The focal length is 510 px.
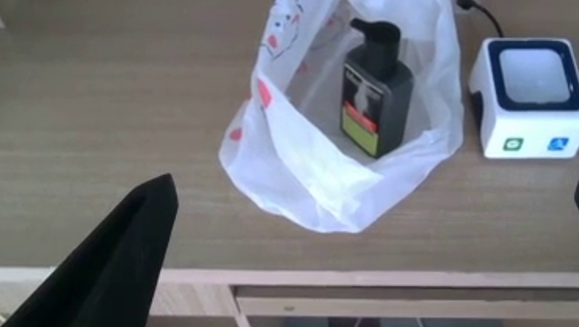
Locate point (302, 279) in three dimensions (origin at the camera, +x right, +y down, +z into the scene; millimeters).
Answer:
(9, 99, 445)

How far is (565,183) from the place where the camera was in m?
0.49

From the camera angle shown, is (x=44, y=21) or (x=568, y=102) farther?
(x=44, y=21)

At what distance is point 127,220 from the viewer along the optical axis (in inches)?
4.28

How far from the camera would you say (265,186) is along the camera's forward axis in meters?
0.45

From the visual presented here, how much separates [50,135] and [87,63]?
10.7 centimetres

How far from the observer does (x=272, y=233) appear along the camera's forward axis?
465mm

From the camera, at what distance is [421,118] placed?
521mm

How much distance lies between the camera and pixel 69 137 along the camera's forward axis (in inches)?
21.60

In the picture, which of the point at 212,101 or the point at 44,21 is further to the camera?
the point at 44,21

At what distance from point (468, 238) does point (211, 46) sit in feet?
1.19

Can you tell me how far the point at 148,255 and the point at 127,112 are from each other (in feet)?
1.57

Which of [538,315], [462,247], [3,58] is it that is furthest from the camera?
[3,58]

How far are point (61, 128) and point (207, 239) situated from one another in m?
0.21

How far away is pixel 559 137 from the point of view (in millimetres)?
480

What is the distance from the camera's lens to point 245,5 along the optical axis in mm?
675

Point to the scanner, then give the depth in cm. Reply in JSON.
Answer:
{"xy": [534, 76], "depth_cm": 49.2}

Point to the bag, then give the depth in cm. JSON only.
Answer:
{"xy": [342, 106], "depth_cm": 50.4}

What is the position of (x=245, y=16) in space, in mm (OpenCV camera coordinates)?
(-54, -175, 662)
